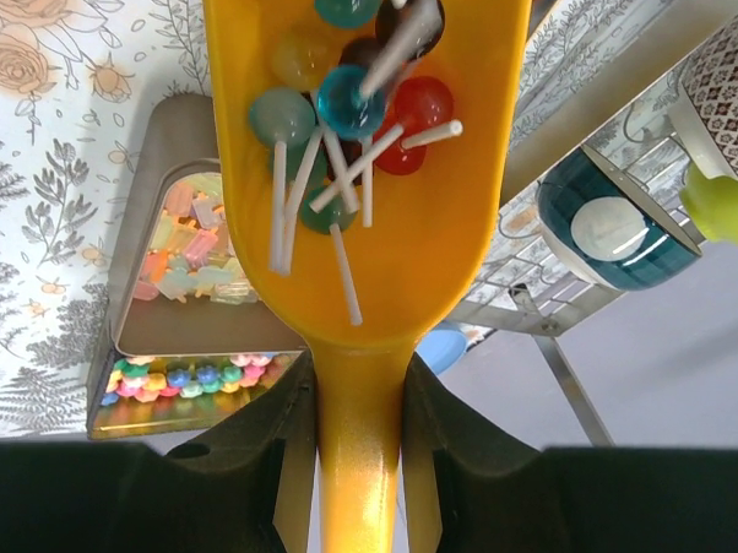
By my estimate, the scoop near 479,205 is 10.5 cm from the camera.
Straight-line distance, the scoop near 479,205 to pixel 563,407: 64.4 cm.
From the lens, pixel 563,407 is about 66.7 cm away.
